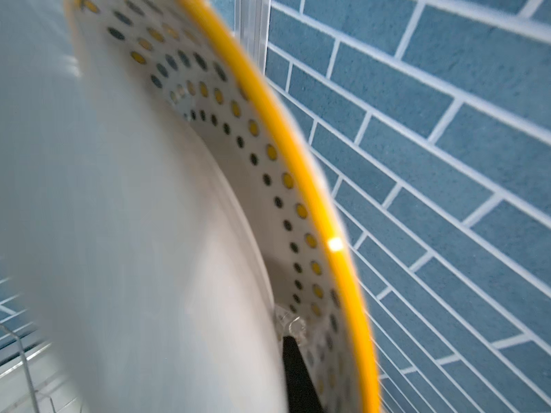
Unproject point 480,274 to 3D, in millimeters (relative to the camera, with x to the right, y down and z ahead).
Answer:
(191, 59, 224)

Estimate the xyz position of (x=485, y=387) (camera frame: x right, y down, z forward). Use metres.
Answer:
(0.232, 0.188, 0.262)

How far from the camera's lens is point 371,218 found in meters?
0.302

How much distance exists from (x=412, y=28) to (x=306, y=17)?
0.123 metres

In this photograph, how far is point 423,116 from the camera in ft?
0.706

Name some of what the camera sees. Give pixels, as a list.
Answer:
- yellow-rimmed plate [289, 171]

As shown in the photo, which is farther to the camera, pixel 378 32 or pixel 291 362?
pixel 378 32

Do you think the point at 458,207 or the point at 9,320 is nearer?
the point at 458,207

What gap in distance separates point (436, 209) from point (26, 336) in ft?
2.103

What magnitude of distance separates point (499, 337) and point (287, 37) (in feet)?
1.261

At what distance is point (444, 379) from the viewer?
30.2 cm

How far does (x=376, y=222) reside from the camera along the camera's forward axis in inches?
11.69

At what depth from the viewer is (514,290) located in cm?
20.8

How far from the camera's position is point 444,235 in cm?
23.7

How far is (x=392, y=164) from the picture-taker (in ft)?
0.831

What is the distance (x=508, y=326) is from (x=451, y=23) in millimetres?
248

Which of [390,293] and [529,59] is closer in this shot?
[529,59]

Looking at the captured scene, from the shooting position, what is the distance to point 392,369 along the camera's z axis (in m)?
0.377
